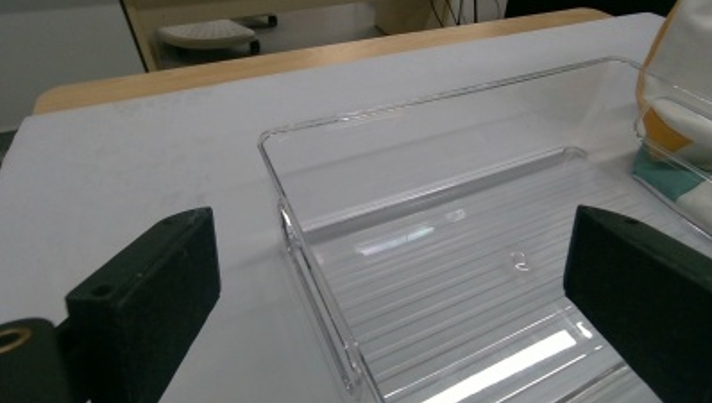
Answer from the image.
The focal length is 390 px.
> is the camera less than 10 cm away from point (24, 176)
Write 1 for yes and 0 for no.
0
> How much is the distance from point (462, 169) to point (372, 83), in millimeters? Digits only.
150
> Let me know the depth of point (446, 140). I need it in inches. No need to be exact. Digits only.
13
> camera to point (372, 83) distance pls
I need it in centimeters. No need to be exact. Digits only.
39
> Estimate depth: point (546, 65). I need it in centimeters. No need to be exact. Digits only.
43
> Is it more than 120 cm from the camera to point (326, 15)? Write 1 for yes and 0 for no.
1
